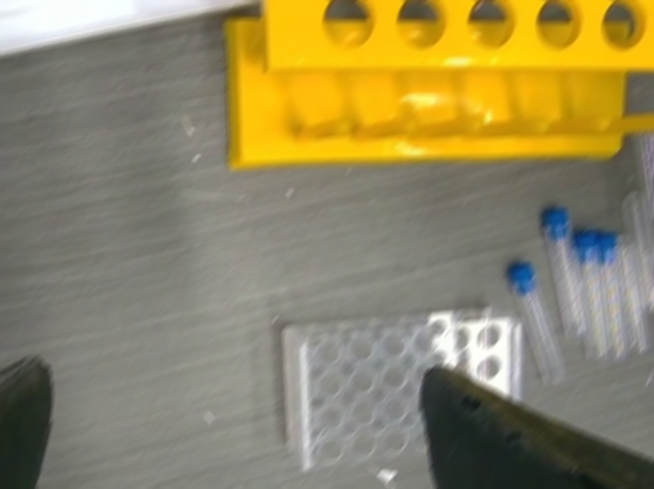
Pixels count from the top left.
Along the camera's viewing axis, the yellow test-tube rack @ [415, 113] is 13.7 inches out.
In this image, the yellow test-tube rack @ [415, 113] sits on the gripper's right.
